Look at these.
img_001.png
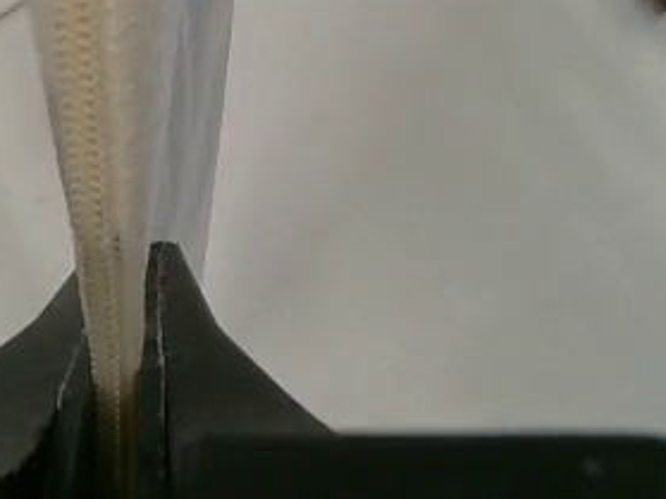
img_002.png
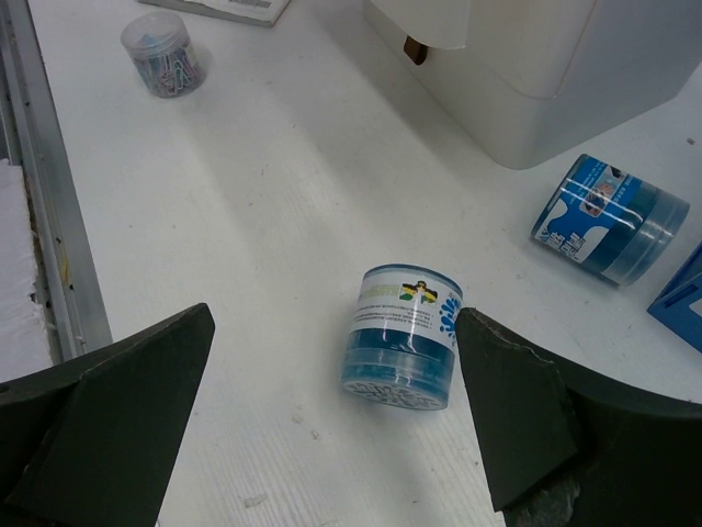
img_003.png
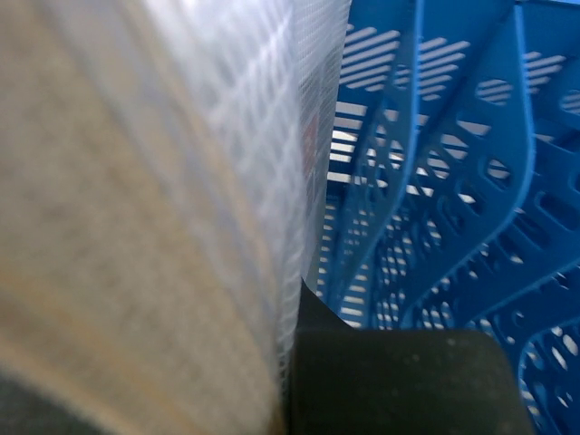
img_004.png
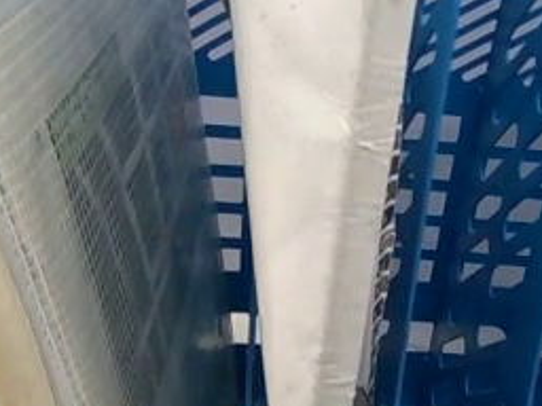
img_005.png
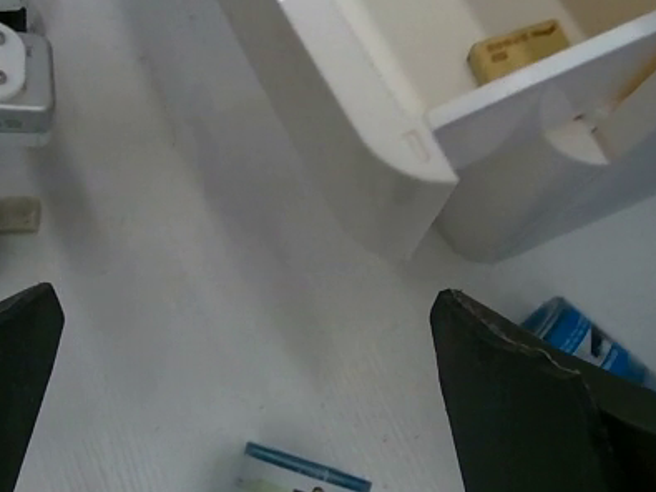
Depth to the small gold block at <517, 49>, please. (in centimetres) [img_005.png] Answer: ~23.7 centimeters.
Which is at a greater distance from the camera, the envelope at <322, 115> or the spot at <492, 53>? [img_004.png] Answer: The spot at <492, 53>.
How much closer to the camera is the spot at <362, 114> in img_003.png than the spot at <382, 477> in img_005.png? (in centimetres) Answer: 5.2 centimeters.
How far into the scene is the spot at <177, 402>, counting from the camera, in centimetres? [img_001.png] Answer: ~8.2 centimeters.
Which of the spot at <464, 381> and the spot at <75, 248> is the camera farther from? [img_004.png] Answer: The spot at <464, 381>.
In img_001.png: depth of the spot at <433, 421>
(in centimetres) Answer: ~43.3 centimeters.
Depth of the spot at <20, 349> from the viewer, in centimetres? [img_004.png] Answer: ~17.6 centimeters.
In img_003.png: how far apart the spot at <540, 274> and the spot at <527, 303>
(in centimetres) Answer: ~9.7 centimeters.
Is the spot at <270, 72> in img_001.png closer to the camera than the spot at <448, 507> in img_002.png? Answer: No.
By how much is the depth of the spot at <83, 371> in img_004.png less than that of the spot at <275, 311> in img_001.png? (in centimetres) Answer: 25.1 centimeters.
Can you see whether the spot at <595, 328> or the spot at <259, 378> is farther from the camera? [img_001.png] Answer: The spot at <595, 328>.
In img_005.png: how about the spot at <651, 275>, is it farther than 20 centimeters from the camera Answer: Yes.
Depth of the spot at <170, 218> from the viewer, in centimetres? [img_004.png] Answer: ~30.8 centimeters.
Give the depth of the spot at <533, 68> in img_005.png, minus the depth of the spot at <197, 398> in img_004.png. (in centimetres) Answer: -15.9 centimeters.
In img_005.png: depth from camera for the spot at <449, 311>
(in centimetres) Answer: ~14.5 centimeters.
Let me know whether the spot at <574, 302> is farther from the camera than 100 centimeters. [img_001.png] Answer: No.
